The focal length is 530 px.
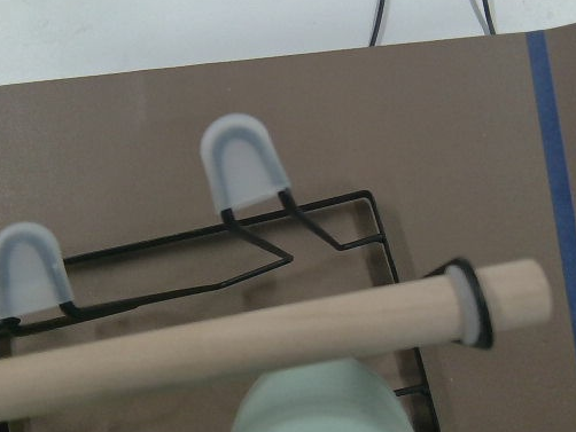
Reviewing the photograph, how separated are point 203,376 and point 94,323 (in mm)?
208

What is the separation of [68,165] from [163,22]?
0.185 metres

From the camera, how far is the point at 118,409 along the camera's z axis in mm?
287

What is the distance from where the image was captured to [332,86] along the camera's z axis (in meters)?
0.313

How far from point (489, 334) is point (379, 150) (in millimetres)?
203

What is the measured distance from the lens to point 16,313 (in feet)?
0.461

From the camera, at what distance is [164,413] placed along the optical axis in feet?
0.933

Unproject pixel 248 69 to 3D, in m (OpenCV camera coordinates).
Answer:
(-0.024, -0.088, 0.321)

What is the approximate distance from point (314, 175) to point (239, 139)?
16.3 cm

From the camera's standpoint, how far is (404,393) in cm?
27.1

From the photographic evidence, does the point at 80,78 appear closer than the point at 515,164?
No

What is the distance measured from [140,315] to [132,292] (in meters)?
0.014

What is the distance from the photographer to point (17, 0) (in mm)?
466

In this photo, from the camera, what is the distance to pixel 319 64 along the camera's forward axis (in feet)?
1.039

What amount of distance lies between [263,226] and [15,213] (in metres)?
0.151

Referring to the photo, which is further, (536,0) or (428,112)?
(536,0)

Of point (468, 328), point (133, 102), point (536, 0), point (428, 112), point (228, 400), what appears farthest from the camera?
point (536, 0)

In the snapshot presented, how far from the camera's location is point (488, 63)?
30.6 centimetres

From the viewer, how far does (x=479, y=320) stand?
10.8 centimetres

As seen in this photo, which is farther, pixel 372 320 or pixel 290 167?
pixel 290 167

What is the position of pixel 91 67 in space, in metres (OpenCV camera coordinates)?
(-0.165, -0.125, 0.447)

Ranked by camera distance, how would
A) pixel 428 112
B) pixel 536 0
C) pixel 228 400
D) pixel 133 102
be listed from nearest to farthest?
pixel 228 400 → pixel 428 112 → pixel 133 102 → pixel 536 0

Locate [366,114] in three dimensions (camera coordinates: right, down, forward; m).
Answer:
(0.045, -0.059, 0.307)
